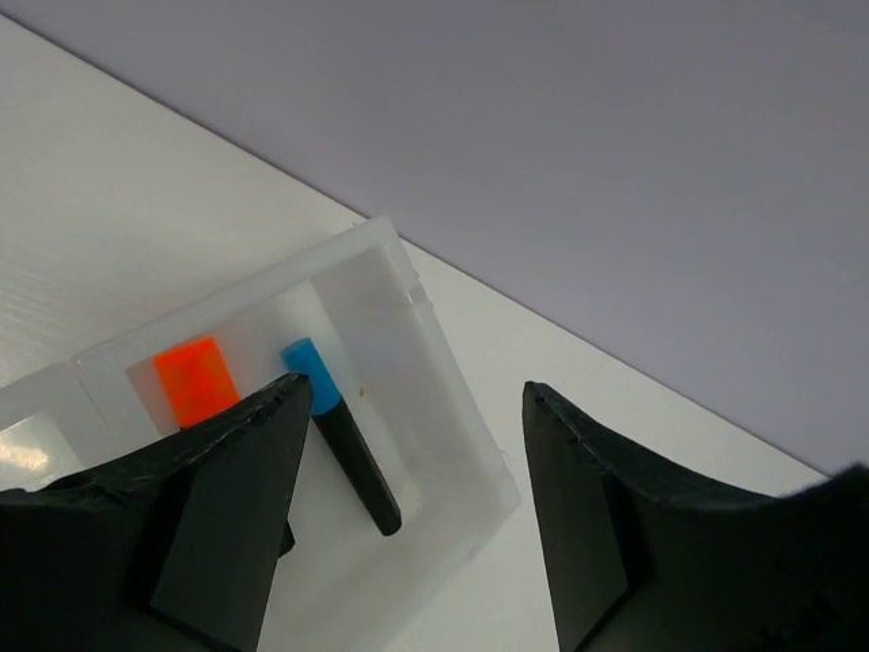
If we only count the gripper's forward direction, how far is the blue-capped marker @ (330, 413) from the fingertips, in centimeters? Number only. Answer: 4.6
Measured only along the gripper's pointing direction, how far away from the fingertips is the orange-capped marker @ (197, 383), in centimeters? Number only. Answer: 4.1
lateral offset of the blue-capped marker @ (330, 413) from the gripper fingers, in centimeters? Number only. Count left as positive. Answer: 4.3
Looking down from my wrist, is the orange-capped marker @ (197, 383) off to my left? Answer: Yes.
